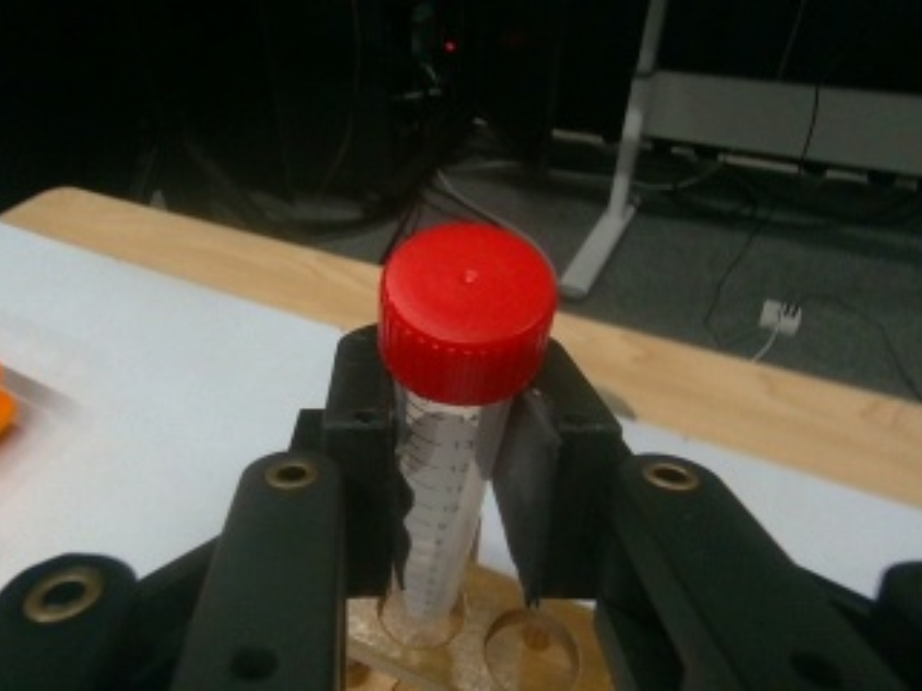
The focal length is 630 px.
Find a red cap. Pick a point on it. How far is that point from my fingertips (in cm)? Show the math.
Where the fingertips would meet: pixel (431, 392), depth ≈ 11.2 cm
Red cap: pixel (471, 280), depth ≈ 7.5 cm
Ahead = object depth - fingertip depth = 7.5 - 11.2 = -3.7 cm
Right of the fingertips ≈ 0.2 cm
Down from the fingertips ≈ -1.6 cm
Total distance = sqrt(ahead^2 + right^2 + down^2) = sqrt((-3.7)^2 + 0.2^2 + (-1.6)^2) = 4.0 cm
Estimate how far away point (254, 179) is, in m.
1.597
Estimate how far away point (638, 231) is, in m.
1.598
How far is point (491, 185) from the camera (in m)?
1.853
